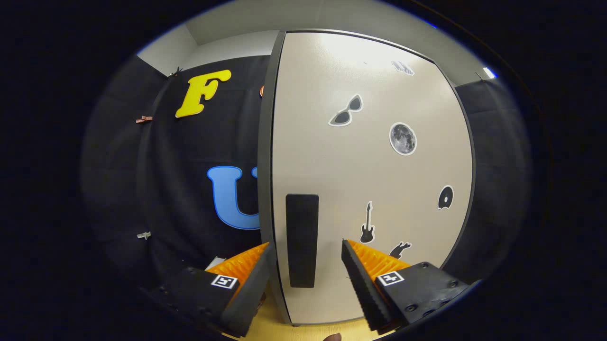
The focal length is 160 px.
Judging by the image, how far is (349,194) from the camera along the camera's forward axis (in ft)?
0.54

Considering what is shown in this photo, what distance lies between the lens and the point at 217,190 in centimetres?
55.7

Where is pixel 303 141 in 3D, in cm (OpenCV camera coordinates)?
(-0.4, -4.2, 16.1)

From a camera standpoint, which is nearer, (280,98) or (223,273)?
(223,273)

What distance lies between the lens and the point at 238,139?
22.81 inches

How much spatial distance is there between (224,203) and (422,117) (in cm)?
67.8

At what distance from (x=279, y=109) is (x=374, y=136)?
11.5 centimetres

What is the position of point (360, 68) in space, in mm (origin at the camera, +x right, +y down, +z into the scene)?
(75, -174, 158)

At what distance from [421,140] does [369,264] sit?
187 millimetres

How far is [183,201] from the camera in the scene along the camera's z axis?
53.4 cm

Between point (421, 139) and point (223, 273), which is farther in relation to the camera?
point (421, 139)

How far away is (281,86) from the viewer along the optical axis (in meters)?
0.16

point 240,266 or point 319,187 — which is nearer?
point 240,266

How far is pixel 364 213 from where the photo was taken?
16.7 centimetres

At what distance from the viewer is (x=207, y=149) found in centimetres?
55.8

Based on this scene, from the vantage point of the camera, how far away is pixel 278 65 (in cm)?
15.4

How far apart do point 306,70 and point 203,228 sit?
0.74 metres

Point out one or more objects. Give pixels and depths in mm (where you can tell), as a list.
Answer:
- cabinet door (370, 179): 165 mm
- wooden tabletop (284, 326)
